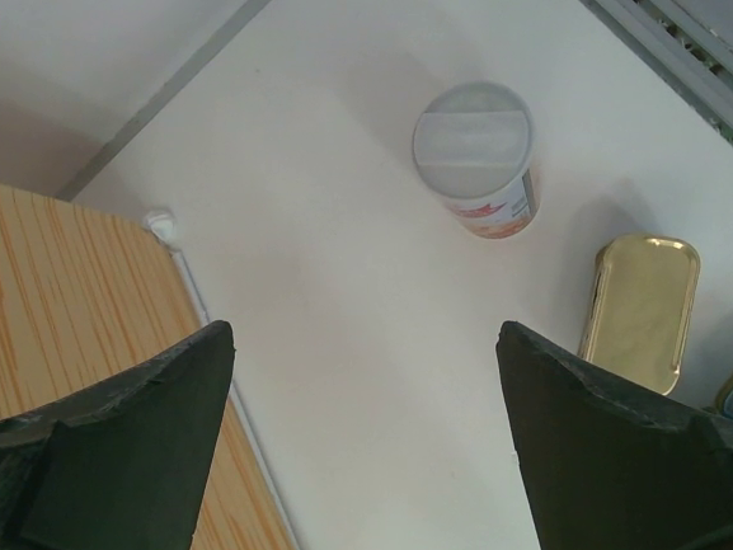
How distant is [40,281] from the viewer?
32.7 cm

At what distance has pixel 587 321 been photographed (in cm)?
30.6

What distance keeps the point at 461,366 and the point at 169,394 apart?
0.294 meters

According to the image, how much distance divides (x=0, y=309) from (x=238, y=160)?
0.768ft

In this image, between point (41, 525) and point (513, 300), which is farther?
point (513, 300)

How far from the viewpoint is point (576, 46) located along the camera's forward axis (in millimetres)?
365

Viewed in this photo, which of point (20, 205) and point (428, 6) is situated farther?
point (428, 6)

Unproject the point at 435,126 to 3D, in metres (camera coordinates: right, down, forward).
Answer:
(0.037, -0.081, 0.268)

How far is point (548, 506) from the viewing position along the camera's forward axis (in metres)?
0.108

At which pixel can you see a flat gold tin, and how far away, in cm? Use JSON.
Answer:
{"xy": [637, 310], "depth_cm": 28.6}

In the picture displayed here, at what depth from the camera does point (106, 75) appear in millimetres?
481

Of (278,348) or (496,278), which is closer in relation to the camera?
(496,278)

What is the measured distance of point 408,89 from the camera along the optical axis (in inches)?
16.12

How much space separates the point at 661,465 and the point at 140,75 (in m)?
0.558

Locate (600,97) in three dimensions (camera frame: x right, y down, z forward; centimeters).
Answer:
(16.9, -12.9, 35.5)

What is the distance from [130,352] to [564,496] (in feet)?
1.098

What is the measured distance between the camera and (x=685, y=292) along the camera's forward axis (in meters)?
0.278

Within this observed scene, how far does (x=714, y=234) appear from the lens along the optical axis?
31.9cm
